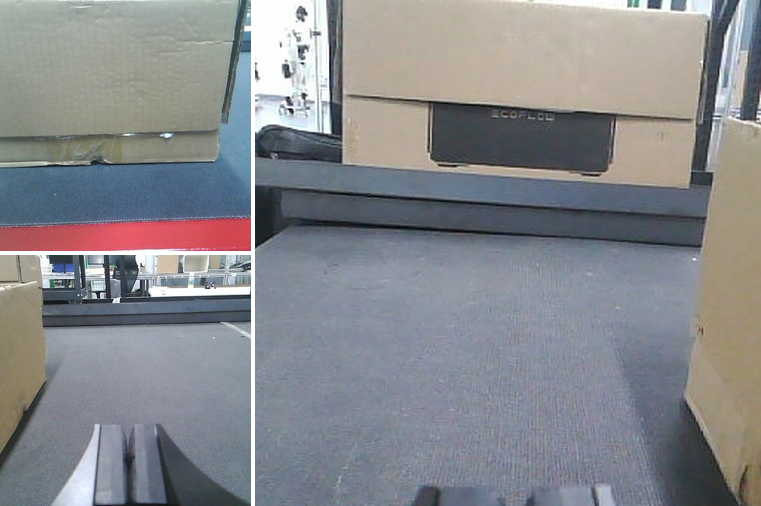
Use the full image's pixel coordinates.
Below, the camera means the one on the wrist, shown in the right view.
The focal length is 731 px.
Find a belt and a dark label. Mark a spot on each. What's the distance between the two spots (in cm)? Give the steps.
Belt: pixel (371, 371), depth ≈ 57.6 cm
Dark label: pixel (522, 140), depth ≈ 111.6 cm
Gap across the image ≈ 34.5 cm
Depth gap = 111.6 - 57.6 = 54.0 cm
Total distance = √(gap across the image² + depth gap²) = √(34.5² + 54.0²) = 64.1 cm
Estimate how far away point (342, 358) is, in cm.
60.0
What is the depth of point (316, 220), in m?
1.132
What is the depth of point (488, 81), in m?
1.085
